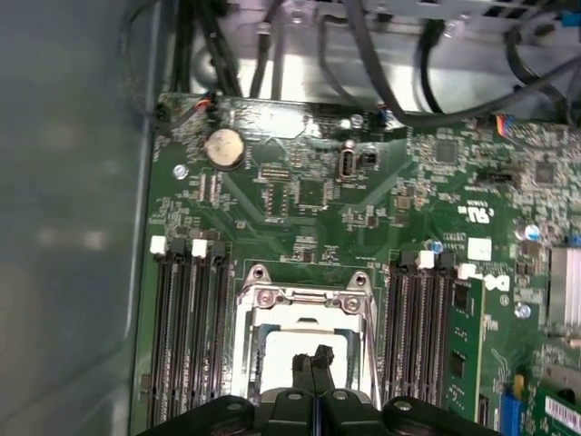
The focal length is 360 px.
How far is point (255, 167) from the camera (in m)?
0.199
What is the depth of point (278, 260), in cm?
19.7
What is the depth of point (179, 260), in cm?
18.6
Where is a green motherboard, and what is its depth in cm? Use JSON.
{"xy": [320, 194], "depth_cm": 20.0}
